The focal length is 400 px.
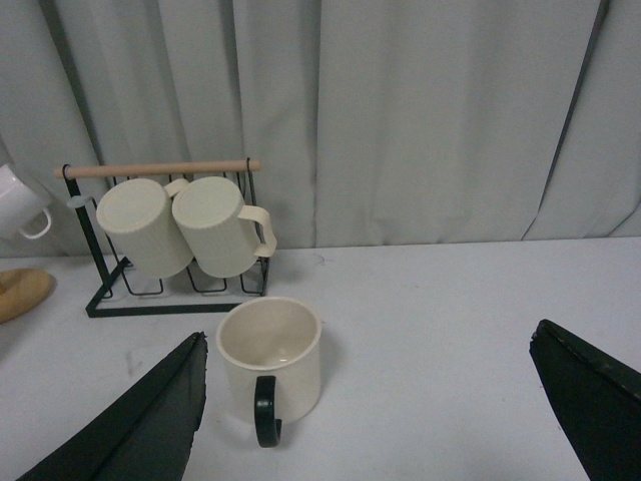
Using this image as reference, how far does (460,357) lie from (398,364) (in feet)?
0.233

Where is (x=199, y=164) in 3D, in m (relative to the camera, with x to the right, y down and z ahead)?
(-0.144, -0.096, 0.474)

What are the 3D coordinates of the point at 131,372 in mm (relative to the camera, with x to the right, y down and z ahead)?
(-205, 137, 429)

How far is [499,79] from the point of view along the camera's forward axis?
1.588 ft

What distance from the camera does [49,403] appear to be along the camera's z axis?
15.58 inches

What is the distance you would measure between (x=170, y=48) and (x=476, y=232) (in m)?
0.499

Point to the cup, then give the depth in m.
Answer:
(270, 357), 0.421 m

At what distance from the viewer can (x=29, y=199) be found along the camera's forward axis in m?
0.488

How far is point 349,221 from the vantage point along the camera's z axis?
23.95 inches

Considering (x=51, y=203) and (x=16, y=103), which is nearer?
(x=16, y=103)

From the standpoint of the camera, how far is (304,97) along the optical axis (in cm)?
49.2

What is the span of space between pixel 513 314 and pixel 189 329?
40.4 cm

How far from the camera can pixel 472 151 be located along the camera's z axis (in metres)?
0.539

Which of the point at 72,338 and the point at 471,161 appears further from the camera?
the point at 471,161

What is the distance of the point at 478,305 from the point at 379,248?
0.598 ft

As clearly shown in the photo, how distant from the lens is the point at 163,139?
0.516 meters

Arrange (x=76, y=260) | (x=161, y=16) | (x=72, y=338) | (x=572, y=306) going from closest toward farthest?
1. (x=161, y=16)
2. (x=72, y=338)
3. (x=572, y=306)
4. (x=76, y=260)

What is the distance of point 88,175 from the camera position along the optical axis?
474mm
